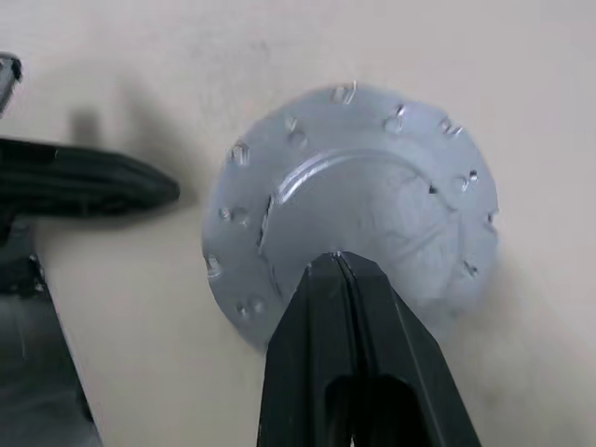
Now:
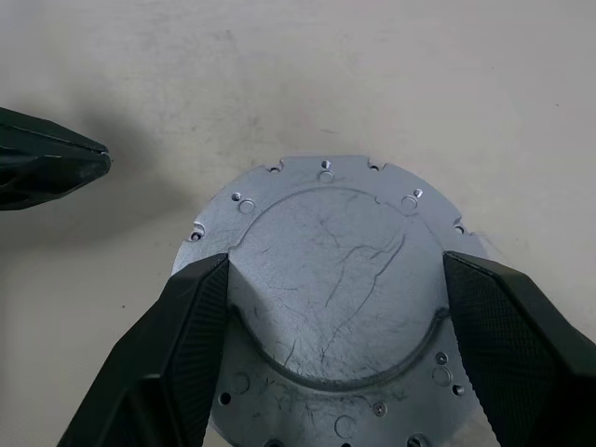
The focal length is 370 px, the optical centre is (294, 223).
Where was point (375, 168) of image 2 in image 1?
moved
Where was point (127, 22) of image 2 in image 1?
[187, 49]
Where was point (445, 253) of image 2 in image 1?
on the gripper
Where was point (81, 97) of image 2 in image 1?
[151, 109]
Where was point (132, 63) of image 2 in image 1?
[191, 84]
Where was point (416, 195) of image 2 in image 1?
moved
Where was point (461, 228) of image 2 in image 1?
moved
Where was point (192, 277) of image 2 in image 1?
on the gripper
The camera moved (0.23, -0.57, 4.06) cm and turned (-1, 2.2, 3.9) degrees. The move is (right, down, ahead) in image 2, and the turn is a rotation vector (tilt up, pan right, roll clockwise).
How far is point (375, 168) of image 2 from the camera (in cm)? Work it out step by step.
Match in image 1: it moved, so can't triangulate
Depth by eye ≈ 11.4 cm
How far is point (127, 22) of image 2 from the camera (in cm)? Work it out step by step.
Match in image 1: (187, 49)
Lens distortion: small
Corrected for the turn = (187, 49) rotated by (1, -2.2, -3.9) degrees = (158, 47)
Parallax in x = 158 - 127 = 31 px
Pixels from centre = 158 - 294 = -136 px
Depth = (focal length * move right - pixels from centre * move ahead) / parallax = (370 * 0.23 - (-136) * 4.06) / 31 = (85.1 - (-552.16)) / 31 = 637.26 / 31 = 20.6 cm
